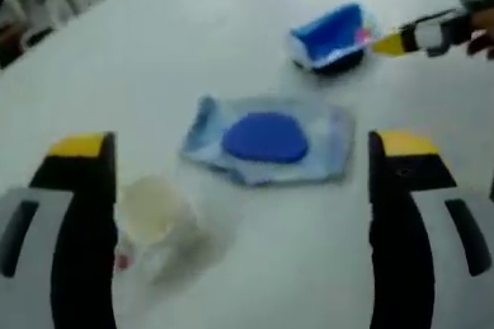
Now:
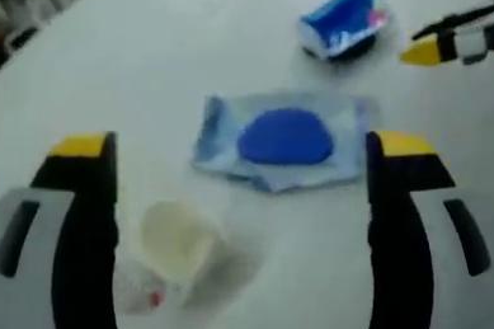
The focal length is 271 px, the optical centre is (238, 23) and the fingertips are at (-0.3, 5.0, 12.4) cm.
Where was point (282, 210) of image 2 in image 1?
[255, 201]
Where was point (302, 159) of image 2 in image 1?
[279, 157]
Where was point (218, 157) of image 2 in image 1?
[204, 150]
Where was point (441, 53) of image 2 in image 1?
[404, 45]
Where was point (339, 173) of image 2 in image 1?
[310, 173]
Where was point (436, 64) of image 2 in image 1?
[400, 54]
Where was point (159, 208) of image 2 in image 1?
[143, 183]
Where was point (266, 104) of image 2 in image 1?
[251, 107]
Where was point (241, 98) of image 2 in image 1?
[232, 100]
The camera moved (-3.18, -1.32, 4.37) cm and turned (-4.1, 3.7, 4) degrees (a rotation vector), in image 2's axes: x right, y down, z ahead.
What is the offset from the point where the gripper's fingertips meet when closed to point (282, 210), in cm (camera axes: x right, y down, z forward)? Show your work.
In image 1: (255, 201)
Lens distortion: too large to triangulate
Depth ≈ 23.1 cm
Right of the camera ≈ 4.6 cm
Down from the camera ≈ 19.6 cm
From the fingertips = (right, down, depth) − fingertips = (4.6, 19.6, 23.1) − (-0.3, 5.0, 12.4) = (4.9, 14.6, 10.7) cm
Between the fingers? no
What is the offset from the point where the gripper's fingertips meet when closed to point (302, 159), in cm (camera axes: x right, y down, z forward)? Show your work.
In image 1: (279, 157)
Lens distortion: too large to triangulate
Depth ≈ 26.1 cm
Right of the camera ≈ 7.0 cm
Down from the camera ≈ 14.8 cm
From the fingertips = (right, down, depth) − fingertips = (7.0, 14.8, 26.1) − (-0.3, 5.0, 12.4) = (7.3, 9.8, 13.7) cm
Between the fingers? no
